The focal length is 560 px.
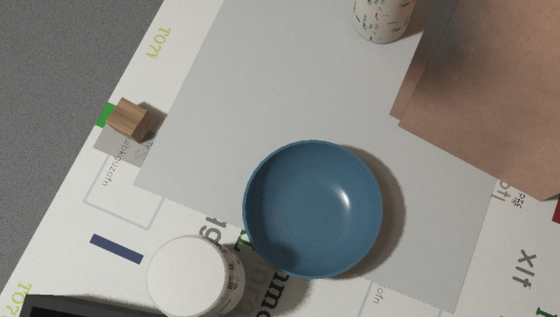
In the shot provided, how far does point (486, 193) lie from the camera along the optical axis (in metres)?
0.60

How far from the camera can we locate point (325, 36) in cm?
65.8

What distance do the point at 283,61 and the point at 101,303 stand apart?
0.33 m

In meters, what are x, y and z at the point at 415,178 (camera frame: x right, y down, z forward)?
(0.149, 0.022, 0.611)

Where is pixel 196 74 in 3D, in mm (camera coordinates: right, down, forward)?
(-96, -97, 654)

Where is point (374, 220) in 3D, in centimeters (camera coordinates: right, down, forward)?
(9.6, 6.3, 57.1)

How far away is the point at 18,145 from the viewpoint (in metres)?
1.42

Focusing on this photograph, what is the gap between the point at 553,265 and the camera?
1.905 feet

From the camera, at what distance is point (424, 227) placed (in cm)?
59.7

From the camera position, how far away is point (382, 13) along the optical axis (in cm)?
58.2

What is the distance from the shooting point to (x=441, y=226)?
1.956ft

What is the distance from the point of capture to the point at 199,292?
1.568ft

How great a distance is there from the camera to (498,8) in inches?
13.76
